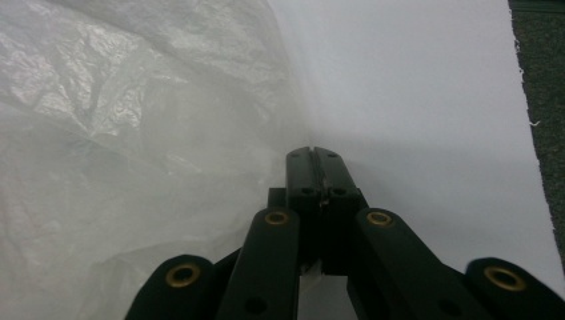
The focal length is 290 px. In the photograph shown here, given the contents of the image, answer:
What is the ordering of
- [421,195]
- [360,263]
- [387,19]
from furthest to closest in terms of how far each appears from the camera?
[387,19], [421,195], [360,263]

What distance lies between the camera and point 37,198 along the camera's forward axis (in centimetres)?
15.9

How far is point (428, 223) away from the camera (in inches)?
4.77

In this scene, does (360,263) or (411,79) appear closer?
(360,263)

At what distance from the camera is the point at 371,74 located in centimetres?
15.0

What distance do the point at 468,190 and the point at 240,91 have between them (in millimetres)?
125

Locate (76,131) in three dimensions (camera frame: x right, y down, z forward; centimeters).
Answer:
(-12.0, -1.7, 16.8)

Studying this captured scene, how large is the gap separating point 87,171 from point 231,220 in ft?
0.293

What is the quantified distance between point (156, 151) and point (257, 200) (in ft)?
0.213

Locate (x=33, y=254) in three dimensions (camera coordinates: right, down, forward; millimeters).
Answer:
(-126, 48, 146)

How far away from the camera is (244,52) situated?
6.86 inches

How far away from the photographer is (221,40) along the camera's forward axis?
6.97 inches

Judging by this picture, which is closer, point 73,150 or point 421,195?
point 421,195

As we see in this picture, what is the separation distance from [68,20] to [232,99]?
0.404 ft

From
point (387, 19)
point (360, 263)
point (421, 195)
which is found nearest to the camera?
point (360, 263)

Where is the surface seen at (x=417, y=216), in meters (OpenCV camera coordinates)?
(0.058, 0.024, 0.122)

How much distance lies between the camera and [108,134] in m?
0.166

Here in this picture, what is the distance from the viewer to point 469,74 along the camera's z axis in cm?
14.3

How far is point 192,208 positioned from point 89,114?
84 millimetres

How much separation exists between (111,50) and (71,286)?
13.6cm

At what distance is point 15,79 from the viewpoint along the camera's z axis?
0.175 m

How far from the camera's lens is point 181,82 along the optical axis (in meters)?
0.171
